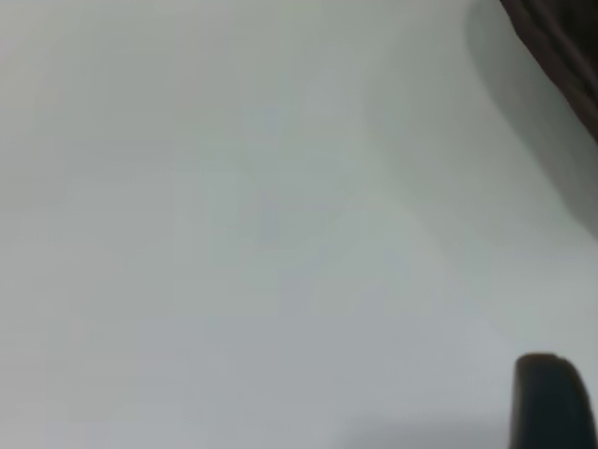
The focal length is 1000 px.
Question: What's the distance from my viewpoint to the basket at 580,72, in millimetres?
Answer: 420 mm

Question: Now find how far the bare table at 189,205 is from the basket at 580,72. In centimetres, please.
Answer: 21.9 cm

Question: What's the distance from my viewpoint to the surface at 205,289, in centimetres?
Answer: 52.6 cm

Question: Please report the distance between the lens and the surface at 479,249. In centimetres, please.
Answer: 50.6 cm

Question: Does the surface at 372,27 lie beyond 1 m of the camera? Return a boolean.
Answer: false

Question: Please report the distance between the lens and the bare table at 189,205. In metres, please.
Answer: 0.536 m

